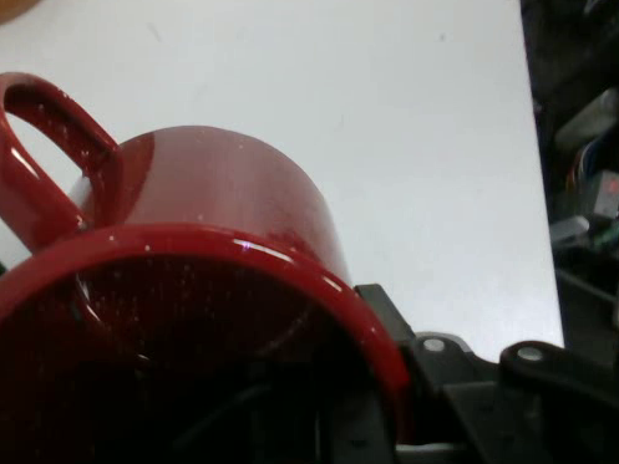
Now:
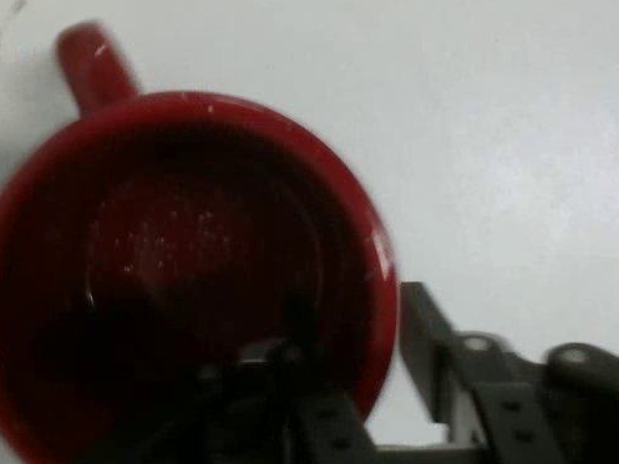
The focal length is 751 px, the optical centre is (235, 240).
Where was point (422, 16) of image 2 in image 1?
[378, 208]
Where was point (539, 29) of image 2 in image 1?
[449, 218]
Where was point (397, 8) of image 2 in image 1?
[363, 203]
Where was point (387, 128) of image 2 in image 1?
[358, 273]
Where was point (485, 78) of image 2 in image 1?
[416, 246]
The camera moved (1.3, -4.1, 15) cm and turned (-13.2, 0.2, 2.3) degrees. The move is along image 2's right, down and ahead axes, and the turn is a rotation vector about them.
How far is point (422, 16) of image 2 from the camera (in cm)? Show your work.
In image 1: (378, 208)
Lens distortion: small
Corrected for the turn = (378, 208) rotated by (13.2, -0.2, -2.3) degrees = (376, 24)
Parallax in x = 376 - 422 = -46 px
Pixels from centre = 376 - 235 = 141 px
Depth = (focal length · move right - pixels from centre · move ahead) / parallax = (751 · 1.3 - 141 · 15) / (-46) = (976.3 - 2115) / (-46) = -1138.7 / (-46) = 24.8 cm
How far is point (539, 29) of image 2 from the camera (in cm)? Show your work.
In image 1: (449, 218)
Lens distortion: small
Corrected for the turn = (449, 218) rotated by (13.2, -0.2, -2.3) degrees = (449, 32)
Parallax in x = 449 - 539 = -90 px
Pixels from centre = 449 - 235 = 214 px
Depth = (focal length · move right - pixels from centre · move ahead) / parallax = (751 · 1.3 - 214 · 15) / (-90) = (976.3 - 3210) / (-90) = -2233.7 / (-90) = 24.8 cm
